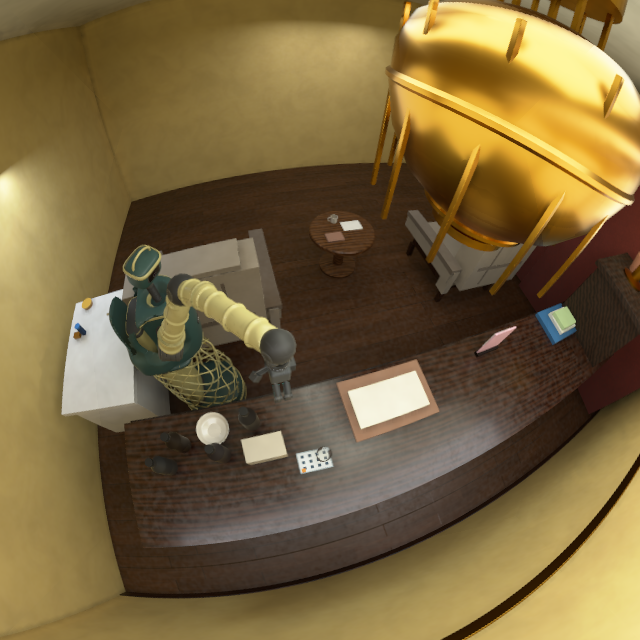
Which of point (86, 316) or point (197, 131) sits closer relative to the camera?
point (86, 316)

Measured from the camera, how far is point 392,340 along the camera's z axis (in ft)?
9.761

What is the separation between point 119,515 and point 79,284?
94.64 inches

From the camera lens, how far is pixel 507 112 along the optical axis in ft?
1.354

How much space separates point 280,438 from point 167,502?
730 millimetres

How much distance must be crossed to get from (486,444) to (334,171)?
4.846m

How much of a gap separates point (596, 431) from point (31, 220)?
584.6 centimetres

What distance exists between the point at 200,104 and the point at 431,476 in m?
5.099

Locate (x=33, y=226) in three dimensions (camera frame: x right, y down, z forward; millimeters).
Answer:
(-2557, -835, 1580)

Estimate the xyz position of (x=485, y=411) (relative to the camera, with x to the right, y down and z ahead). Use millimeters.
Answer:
(1023, 565, 1530)

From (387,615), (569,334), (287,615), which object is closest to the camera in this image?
(387,615)

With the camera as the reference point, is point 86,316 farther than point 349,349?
No

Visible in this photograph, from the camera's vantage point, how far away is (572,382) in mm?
1646

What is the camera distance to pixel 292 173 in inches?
182.96

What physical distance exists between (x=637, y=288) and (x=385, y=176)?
4441 mm

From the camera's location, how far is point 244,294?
188.9 cm

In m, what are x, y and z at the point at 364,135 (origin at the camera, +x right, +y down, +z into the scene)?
(0.814, -3.373, 4.520)

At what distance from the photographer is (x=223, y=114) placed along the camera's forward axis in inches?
138.52

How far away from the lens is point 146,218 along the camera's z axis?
3.876 m

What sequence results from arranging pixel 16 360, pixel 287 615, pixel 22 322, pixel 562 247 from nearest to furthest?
1. pixel 287 615
2. pixel 16 360
3. pixel 22 322
4. pixel 562 247

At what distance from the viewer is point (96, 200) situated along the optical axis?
9.323 feet

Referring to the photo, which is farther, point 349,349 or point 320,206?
point 320,206

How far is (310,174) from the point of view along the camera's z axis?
4.656 m
